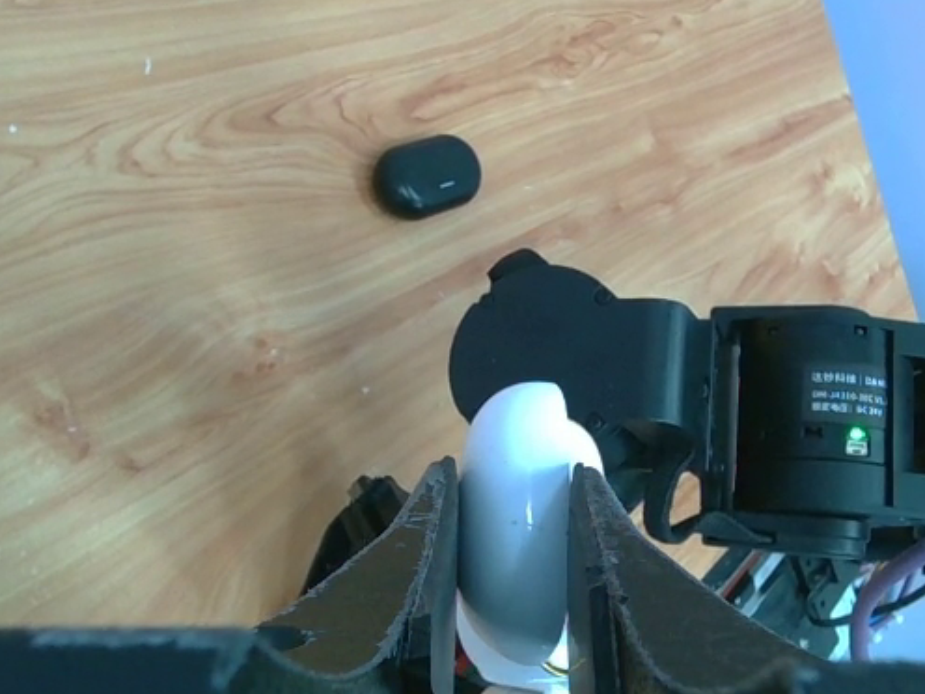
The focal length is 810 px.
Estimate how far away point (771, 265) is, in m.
0.68
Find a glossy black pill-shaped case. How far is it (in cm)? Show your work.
Pixel: (426, 170)
Opposite edges: (414, 140), (438, 211)
Apparent size = √((438 − 414)² + (211 − 140)²) = 75 px
Real size ≈ 3.8 cm
Depth = focal length × real size ÷ apparent size = 810 × 3.8 ÷ 75 = 41.0 cm
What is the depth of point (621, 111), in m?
0.57
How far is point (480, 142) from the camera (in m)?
0.47
